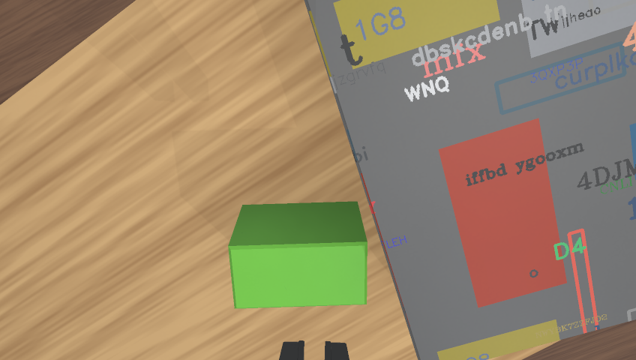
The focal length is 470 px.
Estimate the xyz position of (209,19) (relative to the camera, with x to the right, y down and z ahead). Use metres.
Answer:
(-0.038, -0.057, 0.168)

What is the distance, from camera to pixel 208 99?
178mm

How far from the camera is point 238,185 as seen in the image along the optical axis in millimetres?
190

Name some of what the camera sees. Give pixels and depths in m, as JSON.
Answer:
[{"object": "block", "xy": [298, 256], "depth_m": 0.159}, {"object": "box", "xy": [493, 161], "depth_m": 0.125}]

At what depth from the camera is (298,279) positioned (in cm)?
16.2

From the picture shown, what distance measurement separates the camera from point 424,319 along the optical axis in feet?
0.47

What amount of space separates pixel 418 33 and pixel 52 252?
0.17m

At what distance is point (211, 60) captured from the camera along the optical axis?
0.17 metres

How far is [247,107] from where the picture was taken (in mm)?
179

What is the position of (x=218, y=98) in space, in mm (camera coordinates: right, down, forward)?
(-37, -31, 178)

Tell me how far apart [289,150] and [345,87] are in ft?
0.23

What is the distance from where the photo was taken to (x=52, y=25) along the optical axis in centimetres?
16.9

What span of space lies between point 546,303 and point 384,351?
3.77 inches

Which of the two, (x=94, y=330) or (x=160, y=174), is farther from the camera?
(x=94, y=330)

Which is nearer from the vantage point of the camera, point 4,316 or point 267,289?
point 267,289

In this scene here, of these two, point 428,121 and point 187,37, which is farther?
point 187,37

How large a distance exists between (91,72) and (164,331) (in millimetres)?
115

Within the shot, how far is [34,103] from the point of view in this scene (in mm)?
177
